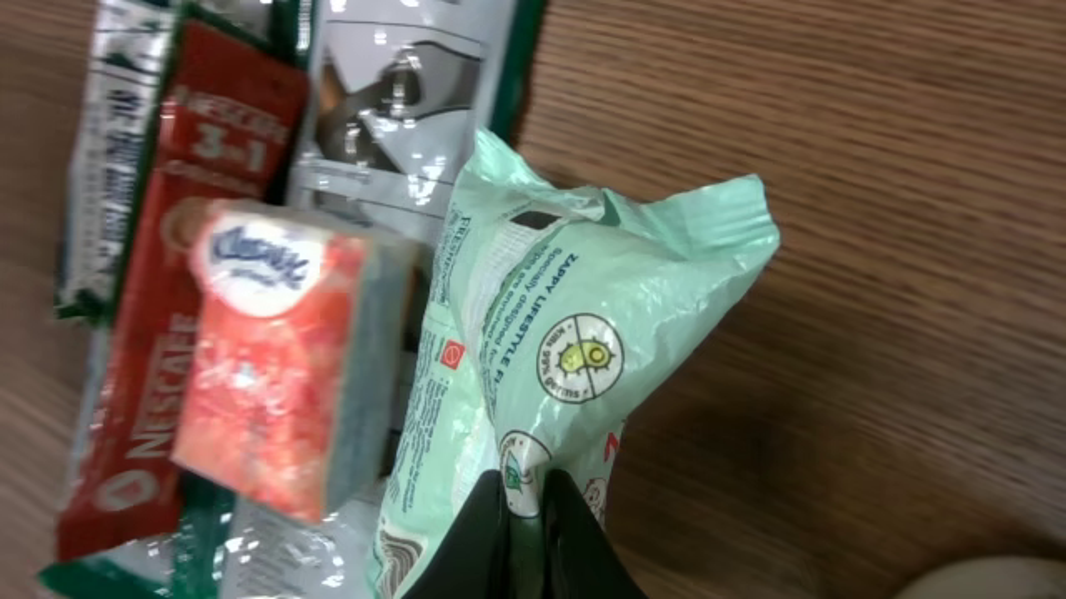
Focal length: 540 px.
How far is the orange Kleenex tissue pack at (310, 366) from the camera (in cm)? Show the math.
True size: about 5.0 cm
Edges: (196, 349), (393, 379)
Apparent size = sqrt((393 - 196)^2 + (379 - 349)^2) = 199 px
Distance from the camera = focal length * true size / apparent size = 540 * 5.0 / 199 = 13.6 cm
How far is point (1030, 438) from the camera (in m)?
0.119
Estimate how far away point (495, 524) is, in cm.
7.1
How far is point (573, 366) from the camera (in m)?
0.085
